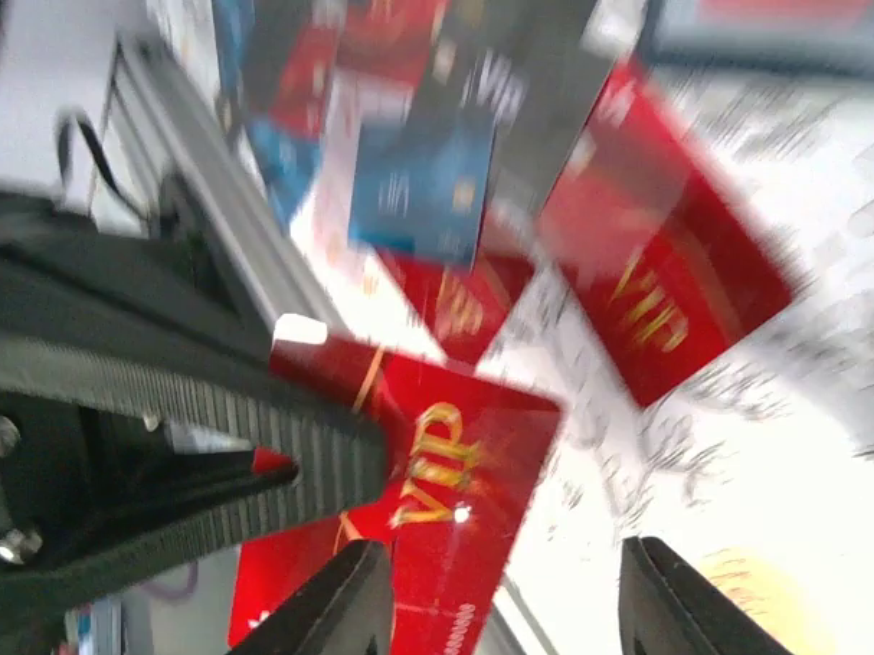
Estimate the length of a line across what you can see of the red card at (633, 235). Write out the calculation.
Actual span ≈ 4.9 cm
Edge pixels: (568, 281), (709, 183)
Span in the image = √((709 − 568)² + (281 − 183)²) = 172 px
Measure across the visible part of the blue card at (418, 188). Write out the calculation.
Actual span ≈ 5.2 cm
Edge pixels: (408, 254), (430, 119)
Span in the image = √((430 − 408)² + (254 − 119)²) = 137 px
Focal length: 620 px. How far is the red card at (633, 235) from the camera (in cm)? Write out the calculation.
Depth = focal length × actual span / span in the image = 620 × 4.9 / 172 = 17.7 cm
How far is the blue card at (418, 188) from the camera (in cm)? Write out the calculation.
Depth = focal length × actual span / span in the image = 620 × 5.2 / 137 = 23.5 cm
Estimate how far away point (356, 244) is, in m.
0.272
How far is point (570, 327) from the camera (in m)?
0.188
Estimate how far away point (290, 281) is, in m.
0.316
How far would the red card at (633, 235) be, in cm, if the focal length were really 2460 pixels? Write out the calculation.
Depth = focal length × actual span / span in the image = 2460 × 4.9 / 172 = 70.1 cm
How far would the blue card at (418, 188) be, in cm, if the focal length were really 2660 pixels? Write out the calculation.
Depth = focal length × actual span / span in the image = 2660 × 5.2 / 137 = 101.0 cm
